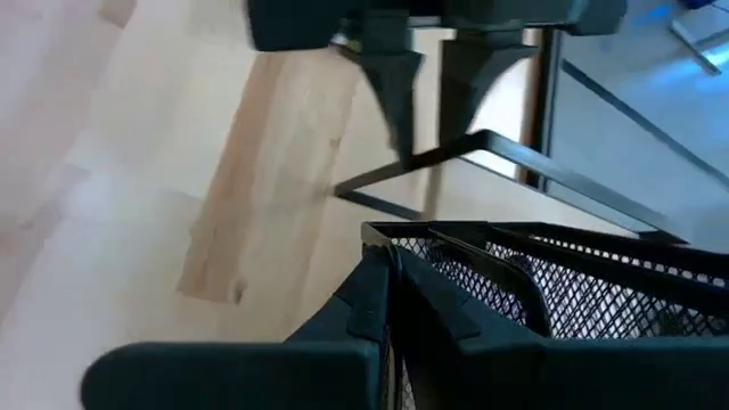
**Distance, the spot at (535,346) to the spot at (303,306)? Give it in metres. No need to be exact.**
0.29

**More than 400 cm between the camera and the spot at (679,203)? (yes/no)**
No.

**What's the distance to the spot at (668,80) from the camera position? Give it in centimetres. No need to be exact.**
228

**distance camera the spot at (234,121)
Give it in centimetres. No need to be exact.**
30

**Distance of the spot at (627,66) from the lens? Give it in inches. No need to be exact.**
82

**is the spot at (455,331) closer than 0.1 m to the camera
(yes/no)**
Yes.

